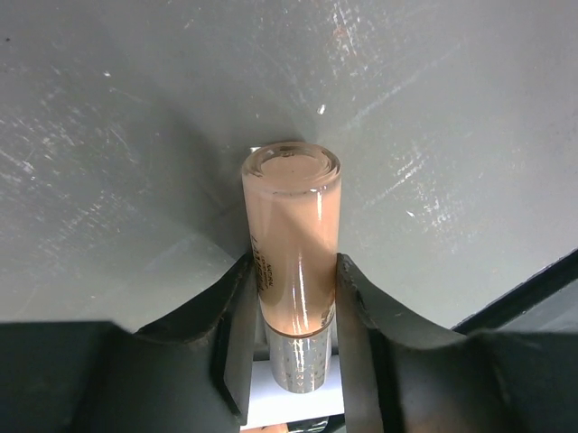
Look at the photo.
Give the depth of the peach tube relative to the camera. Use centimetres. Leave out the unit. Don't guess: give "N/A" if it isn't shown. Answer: 11.1
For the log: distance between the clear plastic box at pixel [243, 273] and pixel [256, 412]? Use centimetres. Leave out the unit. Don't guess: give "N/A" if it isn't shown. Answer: N/A
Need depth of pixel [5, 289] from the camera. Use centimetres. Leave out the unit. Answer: 12.2
